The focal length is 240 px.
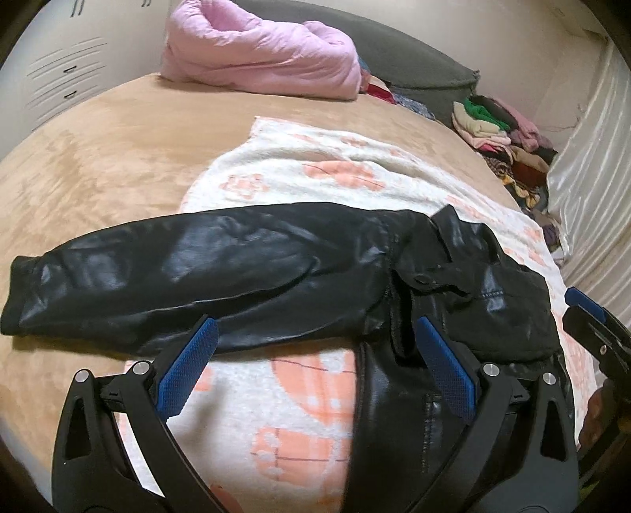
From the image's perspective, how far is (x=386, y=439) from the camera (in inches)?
5.67

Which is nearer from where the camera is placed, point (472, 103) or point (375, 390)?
point (375, 390)

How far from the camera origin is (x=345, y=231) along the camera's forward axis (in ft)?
0.91

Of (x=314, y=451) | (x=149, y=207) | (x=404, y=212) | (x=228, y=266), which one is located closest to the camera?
(x=314, y=451)

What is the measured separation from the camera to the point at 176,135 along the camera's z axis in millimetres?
390

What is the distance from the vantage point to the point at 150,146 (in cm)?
34.6

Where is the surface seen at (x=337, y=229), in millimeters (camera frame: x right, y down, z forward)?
(26, -25, 276)

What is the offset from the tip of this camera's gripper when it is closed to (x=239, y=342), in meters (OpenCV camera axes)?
(-0.057, 0.035, 0.038)

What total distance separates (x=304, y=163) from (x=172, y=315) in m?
0.33

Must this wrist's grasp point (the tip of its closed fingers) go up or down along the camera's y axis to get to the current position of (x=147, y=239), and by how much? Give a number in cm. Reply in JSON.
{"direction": "up", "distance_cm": 4.6}

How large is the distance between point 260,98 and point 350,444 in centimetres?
87.1

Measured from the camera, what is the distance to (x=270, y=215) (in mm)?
265

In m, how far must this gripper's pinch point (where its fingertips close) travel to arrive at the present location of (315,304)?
0.07

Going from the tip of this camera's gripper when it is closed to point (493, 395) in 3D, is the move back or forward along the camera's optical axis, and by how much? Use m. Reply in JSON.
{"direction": "back", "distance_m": 0.082}

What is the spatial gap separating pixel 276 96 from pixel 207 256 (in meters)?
0.77

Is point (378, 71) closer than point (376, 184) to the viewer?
No

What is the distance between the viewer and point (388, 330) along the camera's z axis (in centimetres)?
21.0

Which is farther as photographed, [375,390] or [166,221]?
[166,221]

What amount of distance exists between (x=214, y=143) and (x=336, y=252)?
0.33 metres

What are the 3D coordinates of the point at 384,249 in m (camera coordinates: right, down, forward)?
(0.079, -0.002, 0.266)

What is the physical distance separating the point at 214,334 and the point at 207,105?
2.180 ft

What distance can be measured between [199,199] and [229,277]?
151mm

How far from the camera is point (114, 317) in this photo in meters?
0.14

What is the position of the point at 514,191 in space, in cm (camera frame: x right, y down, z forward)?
(147.9, -44.7, 129.5)

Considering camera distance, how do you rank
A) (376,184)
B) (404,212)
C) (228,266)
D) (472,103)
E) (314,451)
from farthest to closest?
(472,103) → (376,184) → (404,212) → (228,266) → (314,451)

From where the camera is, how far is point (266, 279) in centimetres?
20.5

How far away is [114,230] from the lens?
0.615 feet
